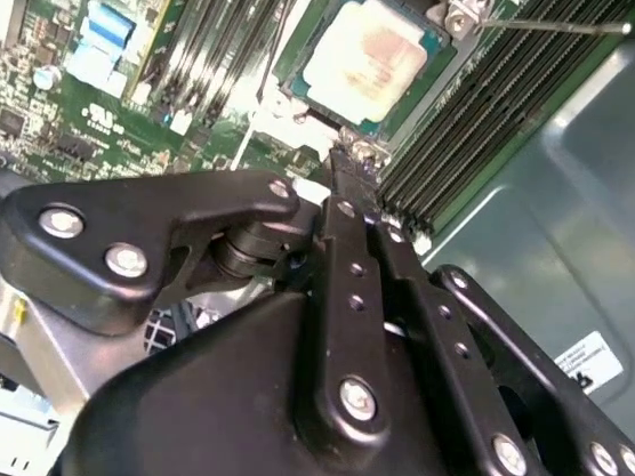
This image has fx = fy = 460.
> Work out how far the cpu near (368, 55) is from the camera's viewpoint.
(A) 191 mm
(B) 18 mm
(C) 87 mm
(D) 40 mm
A
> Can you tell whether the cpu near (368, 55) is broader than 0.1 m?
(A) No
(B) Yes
A
